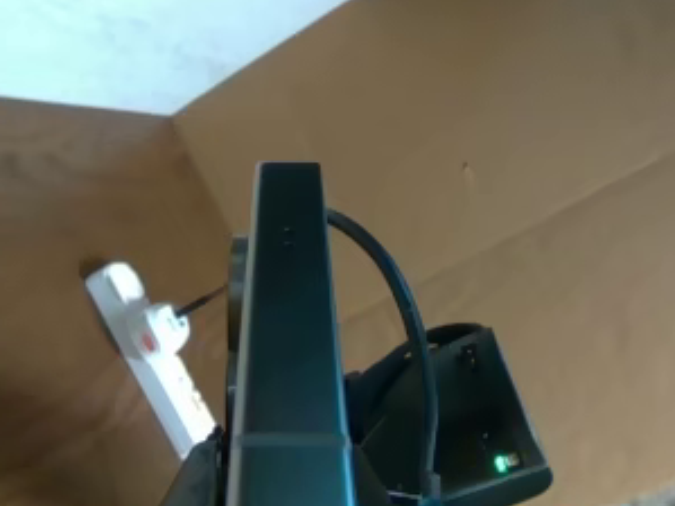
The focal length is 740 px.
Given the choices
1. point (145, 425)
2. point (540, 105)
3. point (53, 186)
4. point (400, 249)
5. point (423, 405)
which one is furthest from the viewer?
point (400, 249)

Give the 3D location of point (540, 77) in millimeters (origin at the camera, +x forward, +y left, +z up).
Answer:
(1000, -274, 238)

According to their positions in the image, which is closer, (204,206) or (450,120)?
(450,120)

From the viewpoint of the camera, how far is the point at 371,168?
3.562ft

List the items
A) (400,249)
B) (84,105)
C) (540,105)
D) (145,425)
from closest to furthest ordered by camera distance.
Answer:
(145,425) < (84,105) < (540,105) < (400,249)

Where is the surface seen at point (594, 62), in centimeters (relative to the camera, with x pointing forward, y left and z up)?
(97.9, -34.0, 25.4)

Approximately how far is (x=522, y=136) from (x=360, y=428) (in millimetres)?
814

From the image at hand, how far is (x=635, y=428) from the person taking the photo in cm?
103.1

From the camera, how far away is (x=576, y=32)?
979 millimetres

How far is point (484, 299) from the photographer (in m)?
1.07

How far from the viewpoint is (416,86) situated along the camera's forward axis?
1.05 meters

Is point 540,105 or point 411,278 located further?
point 411,278

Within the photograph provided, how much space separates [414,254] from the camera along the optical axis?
3.560 feet

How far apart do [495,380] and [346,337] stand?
33.67 inches

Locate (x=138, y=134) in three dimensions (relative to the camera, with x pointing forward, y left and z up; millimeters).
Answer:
(1014, 280, 167)

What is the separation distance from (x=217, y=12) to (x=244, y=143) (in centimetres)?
32.1

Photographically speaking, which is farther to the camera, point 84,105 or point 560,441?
point 560,441

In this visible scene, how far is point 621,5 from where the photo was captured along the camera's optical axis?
959 millimetres

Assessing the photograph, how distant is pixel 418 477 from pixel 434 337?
6.5 centimetres

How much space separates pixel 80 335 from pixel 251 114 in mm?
547

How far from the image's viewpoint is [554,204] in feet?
3.35

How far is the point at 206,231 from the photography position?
1.07 metres

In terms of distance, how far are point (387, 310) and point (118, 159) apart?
445mm
